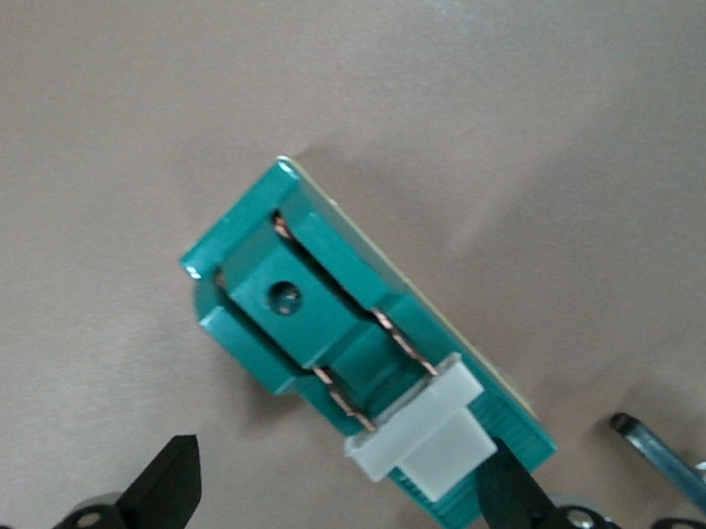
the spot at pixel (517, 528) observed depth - 106mm
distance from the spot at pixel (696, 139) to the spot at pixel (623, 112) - 26mm
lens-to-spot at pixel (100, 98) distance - 155mm
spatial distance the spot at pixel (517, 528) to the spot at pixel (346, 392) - 51mm
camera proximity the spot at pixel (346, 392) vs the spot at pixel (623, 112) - The spot at pixel (346, 392)
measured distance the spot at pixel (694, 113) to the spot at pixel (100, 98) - 191mm
